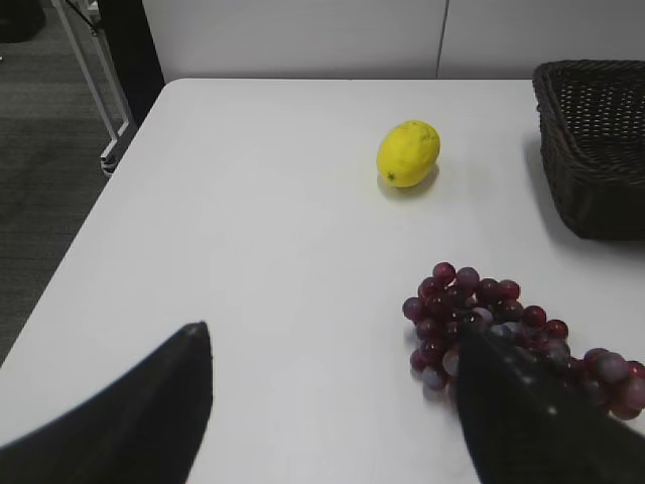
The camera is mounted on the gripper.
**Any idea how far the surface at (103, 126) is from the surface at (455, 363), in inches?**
73.8 in

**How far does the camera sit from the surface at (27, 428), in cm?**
37.0 cm

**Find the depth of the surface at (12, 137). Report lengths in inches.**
73.4 in

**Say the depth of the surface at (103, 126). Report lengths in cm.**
189.1 cm

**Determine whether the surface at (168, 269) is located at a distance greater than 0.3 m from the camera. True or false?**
true

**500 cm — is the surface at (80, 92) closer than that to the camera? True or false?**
true

